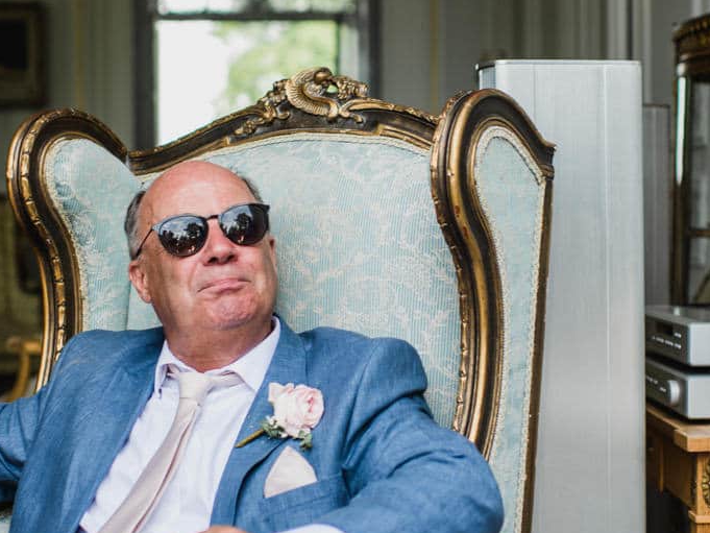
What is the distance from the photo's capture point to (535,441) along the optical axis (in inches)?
60.3

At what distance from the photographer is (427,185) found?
1.68 m

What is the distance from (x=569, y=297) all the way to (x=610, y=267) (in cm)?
8

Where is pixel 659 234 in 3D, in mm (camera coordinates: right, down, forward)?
(662, -70, 2665)

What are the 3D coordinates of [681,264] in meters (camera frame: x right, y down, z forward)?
(0.73, 0.00, 2.74)

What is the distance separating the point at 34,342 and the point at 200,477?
250cm

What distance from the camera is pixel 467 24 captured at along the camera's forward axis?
6.90m

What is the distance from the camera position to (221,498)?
1425 millimetres

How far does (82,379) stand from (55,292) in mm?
211

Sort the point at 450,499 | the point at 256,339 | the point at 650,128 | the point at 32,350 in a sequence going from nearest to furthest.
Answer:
the point at 450,499, the point at 256,339, the point at 650,128, the point at 32,350

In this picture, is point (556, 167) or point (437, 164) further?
point (556, 167)

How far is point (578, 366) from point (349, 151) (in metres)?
0.47

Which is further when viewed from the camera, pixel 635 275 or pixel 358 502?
pixel 635 275

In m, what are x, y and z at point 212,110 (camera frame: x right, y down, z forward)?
(-0.90, -0.99, 7.78)

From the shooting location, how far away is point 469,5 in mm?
6898

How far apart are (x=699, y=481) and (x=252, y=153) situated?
31.8 inches

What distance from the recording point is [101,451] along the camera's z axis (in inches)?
60.9

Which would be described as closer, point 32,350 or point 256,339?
point 256,339

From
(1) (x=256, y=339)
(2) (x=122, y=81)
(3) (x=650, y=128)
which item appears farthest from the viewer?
(2) (x=122, y=81)

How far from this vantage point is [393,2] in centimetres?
693

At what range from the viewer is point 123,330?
5.93ft

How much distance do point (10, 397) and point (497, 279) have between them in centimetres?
287

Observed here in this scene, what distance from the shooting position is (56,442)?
1.58m
